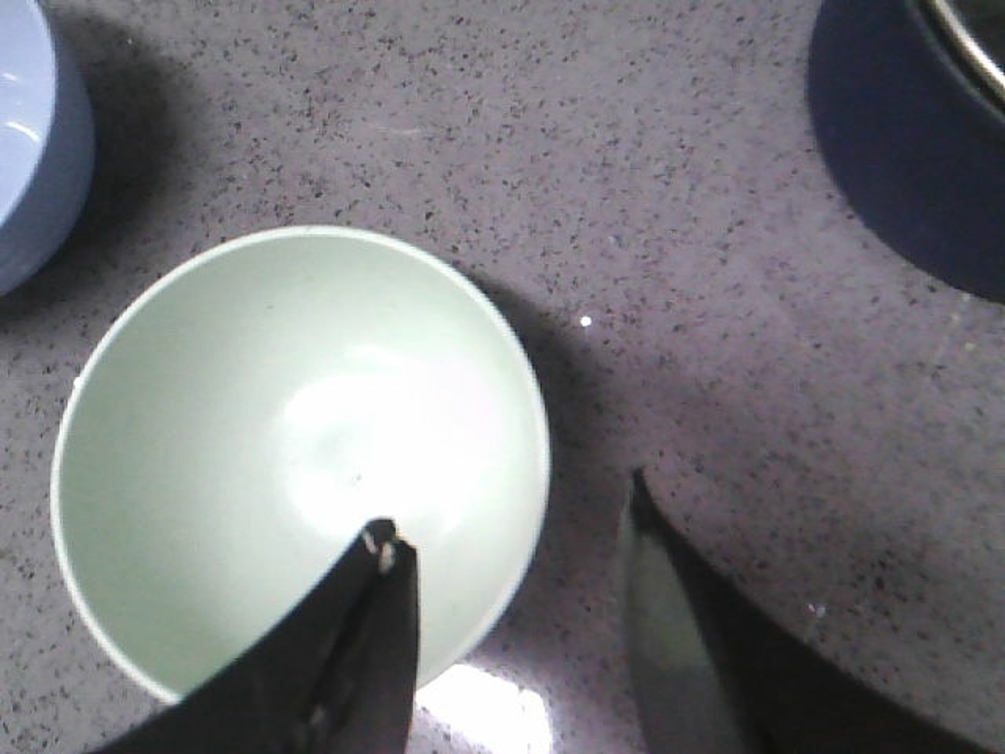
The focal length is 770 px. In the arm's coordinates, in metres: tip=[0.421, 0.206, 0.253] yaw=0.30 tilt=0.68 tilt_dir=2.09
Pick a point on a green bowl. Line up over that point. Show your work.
Green bowl: at (300, 456)
Spot straight below the gripper: (585, 580)
Gap right in the picture ~ -0.089 m
Gap up in the picture ~ 0.042 m
Picture right, in the arm's axes = (cos(yaw), sin(yaw)) = (cos(0.30), sin(0.30)) = (0.955, 0.296)
Picture up, in the arm's axes = (-sin(yaw), cos(yaw)) = (-0.296, 0.955)
Move = gap right * picture right + gap up * picture up = -0.089 * (0.955, 0.296) + 0.042 * (-0.296, 0.955) = (-0.097, 0.014) m
Target = tip + move = (0.421, 0.206) + (-0.097, 0.014) = (0.324, 0.220) m
Length of the move = sqrt((-0.097)**2 + 0.014**2) = 0.098 m
Lined up before moving (within 0.02 m)? 0.098 >= 0.02, so no
